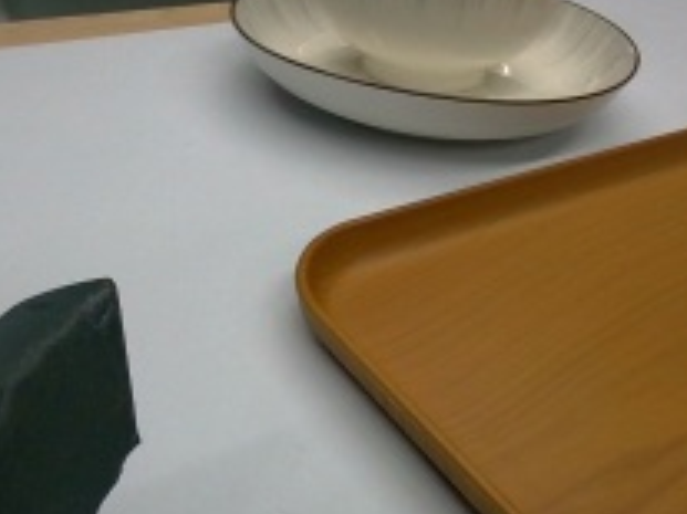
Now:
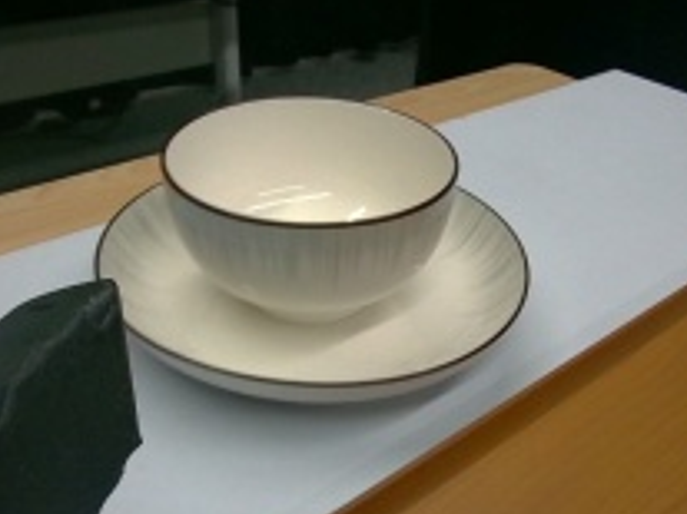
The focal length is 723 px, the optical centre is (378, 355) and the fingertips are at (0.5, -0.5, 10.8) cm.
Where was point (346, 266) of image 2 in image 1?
[473, 2]
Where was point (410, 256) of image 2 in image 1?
[533, 2]
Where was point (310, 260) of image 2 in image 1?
out of view
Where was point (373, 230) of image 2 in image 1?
out of view
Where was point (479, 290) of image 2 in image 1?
[587, 79]
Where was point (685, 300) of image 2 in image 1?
out of view
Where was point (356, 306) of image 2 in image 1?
[473, 62]
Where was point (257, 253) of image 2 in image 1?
out of view
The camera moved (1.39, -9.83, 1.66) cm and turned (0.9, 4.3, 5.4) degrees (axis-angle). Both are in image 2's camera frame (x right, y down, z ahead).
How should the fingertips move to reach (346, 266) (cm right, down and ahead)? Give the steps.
Same point in image 1: (473, 2)
Lens distortion: small
With the camera's turn undone = (473, 2) rotated by (-0.9, -4.3, -5.4) degrees = (385, 13)
Parallax in y = 13 - 266 = -253 px
Pixels from centre = 13 - 355 = -342 px
Depth = (focal length · move down - pixels from centre · move ahead) / parallax = (723 · (-9.83) - (-342) · 1.66) / (-253) = (-7107.09 - (-567.72)) / (-253) = -6539.37 / (-253) = 25.8 cm
Right of the camera = (x - centre x) · depth / focal length = (346 - 378) · 25.8 / 723 = -1.1 cm
Down from the camera = (y - centre y) · depth / focal length = (266 - 355) · 25.8 / 723 = -3.2 cm
From the fingertips = (right, down, depth) - fingertips = (-1.1, -3.2, 25.8) - (0.5, -0.5, 10.8) = (-1.6, -2.7, 15.0) cm
Would closing now pinch that exact spot? no
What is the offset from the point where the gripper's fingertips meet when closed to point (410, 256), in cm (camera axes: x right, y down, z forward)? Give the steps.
Same point in image 1: (533, 2)
Lens distortion: small
With the camera's turn undone = (533, 2) rotated by (-0.9, -4.3, -5.4) degrees = (444, 10)
Parallax in y = 10 - 256 = -246 px
Pixels from centre = 10 - 355 = -345 px
Depth = (focal length · move down - pixels from centre · move ahead) / parallax = (723 · (-9.83) - (-345) · 1.66) / (-246) = (-7107.09 - (-572.7)) / (-246) = -6534.39 / (-246) = 26.6 cm
Right of the camera = (x - centre x) · depth / focal length = (410 - 378) · 26.6 / 723 = 1.2 cm
Down from the camera = (y - centre y) · depth / focal length = (256 - 355) · 26.6 / 723 = -3.6 cm
From the fingertips = (right, down, depth) - fingertips = (1.2, -3.6, 26.6) - (0.5, -0.5, 10.8) = (0.7, -3.1, 15.8) cm
Would closing now pinch that exact spot? no
